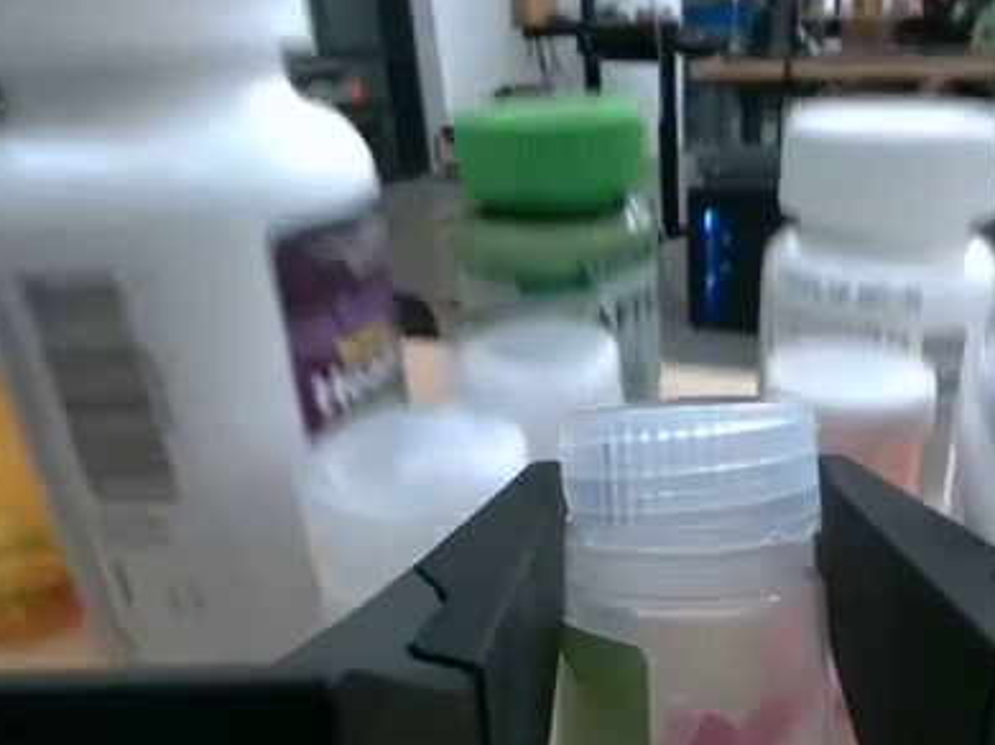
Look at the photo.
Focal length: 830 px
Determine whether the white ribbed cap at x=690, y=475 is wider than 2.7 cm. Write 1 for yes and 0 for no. 0
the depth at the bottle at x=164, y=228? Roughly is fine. 11 cm or so.
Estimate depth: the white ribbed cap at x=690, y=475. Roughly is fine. Around 9 cm.
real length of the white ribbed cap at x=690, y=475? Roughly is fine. Looks like 3 cm.
